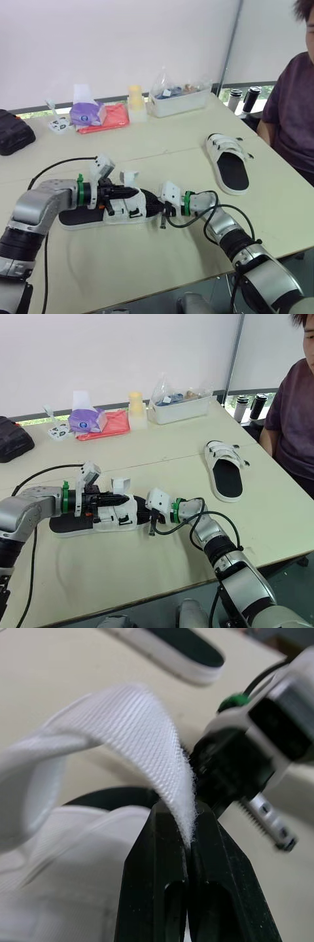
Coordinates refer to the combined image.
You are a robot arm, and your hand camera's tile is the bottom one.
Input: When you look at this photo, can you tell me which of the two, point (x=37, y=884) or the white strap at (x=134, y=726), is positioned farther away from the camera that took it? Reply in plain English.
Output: My answer is point (x=37, y=884).
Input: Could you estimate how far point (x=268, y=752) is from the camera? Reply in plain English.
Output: Somewhere near 15.6 centimeters.
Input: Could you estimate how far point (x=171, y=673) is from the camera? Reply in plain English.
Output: Estimated at 31.7 centimeters.
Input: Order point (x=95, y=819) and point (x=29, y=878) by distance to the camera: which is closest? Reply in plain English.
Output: The nearer one is point (x=29, y=878).
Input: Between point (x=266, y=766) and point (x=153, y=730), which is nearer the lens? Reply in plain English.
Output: Point (x=153, y=730), by the look of it.
